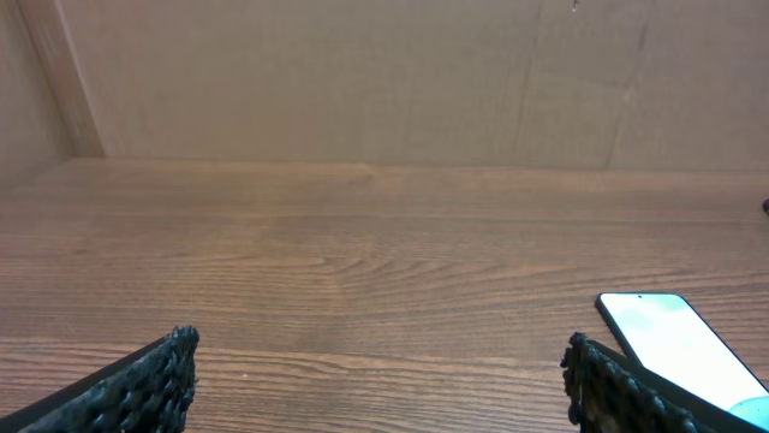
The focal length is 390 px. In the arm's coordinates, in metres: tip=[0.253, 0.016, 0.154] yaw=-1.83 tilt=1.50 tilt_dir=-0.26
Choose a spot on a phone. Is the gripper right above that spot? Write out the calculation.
Phone: at (666, 337)
Where the gripper would land: below the image
Offset right in the image ≈ 0.222 m
Offset up in the image ≈ 0.148 m
Image right, in the arm's axes = (cos(yaw), sin(yaw)) = (cos(-1.83), sin(-1.83)) = (-0.256, -0.967)
Image up, in the arm's axes = (-sin(yaw), cos(yaw)) = (0.967, -0.256)
Move = offset right * image right + offset up * image up = 0.222 * (-0.256, -0.967) + 0.148 * (0.967, -0.256) = (0.086, -0.253) m
Goal = tip + move = (0.253, 0.016) + (0.086, -0.253) = (0.339, -0.237) m
Distance to move = sqrt(0.086^2 + (-0.253)^2) = 0.267 m
Lined up (within 0.02 m)? 0.267 >= 0.02, so no
